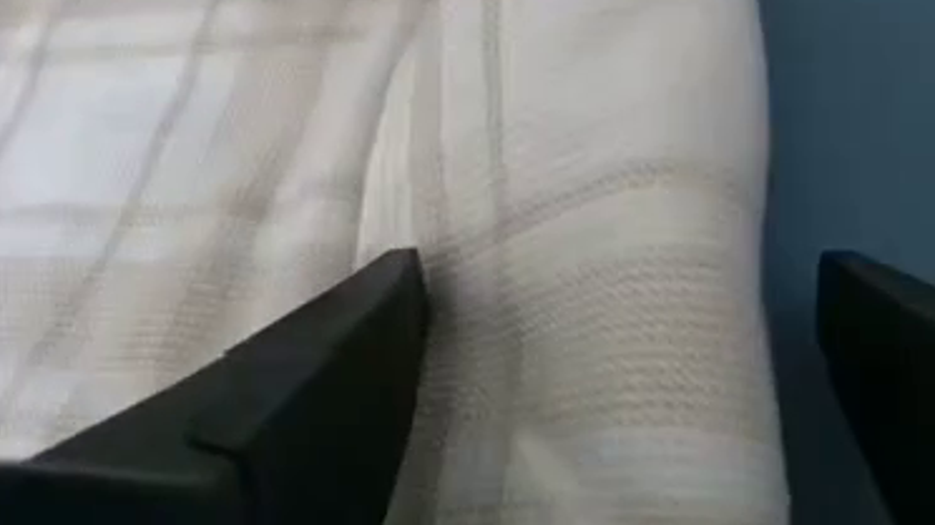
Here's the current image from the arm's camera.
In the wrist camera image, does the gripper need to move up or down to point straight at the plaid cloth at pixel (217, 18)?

up

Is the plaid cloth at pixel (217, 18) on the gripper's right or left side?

left

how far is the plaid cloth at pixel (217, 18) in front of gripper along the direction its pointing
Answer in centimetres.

roughly 6.5 centimeters

